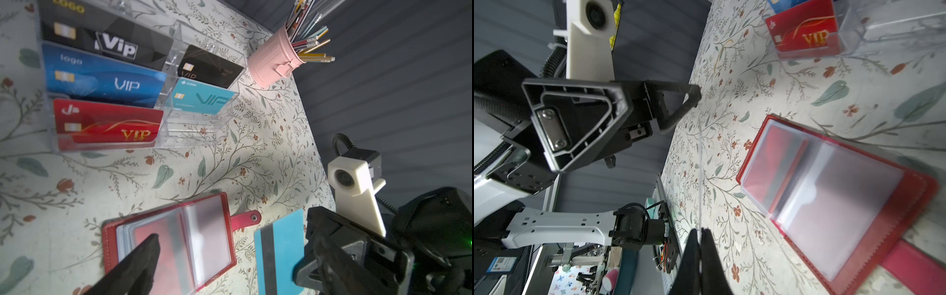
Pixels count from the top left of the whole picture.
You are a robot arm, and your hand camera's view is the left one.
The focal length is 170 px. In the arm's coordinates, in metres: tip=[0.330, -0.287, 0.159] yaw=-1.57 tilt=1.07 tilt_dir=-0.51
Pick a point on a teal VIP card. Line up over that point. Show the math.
Teal VIP card: pixel (202, 99)
Going straight down, the gripper lands at: (150, 234)
Gap right in the image ≈ 0.020 m
Gap up in the image ≈ 0.156 m
Image right, in the arm's axes = (cos(yaw), sin(yaw)) = (cos(-1.57), sin(-1.57)) = (0.001, -1.000)
Image up, in the arm's axes = (-sin(yaw), cos(yaw)) = (1.000, 0.001)
Move = gap right * image right + gap up * image up = 0.020 * (0.001, -1.000) + 0.156 * (1.000, 0.001) = (0.156, -0.020) m
Target = tip + move = (0.330, -0.287) + (0.156, -0.020) = (0.486, -0.307) m
Length of the move = sqrt(0.156^2 + (-0.020)^2) = 0.157 m
Lined up to begin with (within 0.02 m)? 0.157 >= 0.02, so no
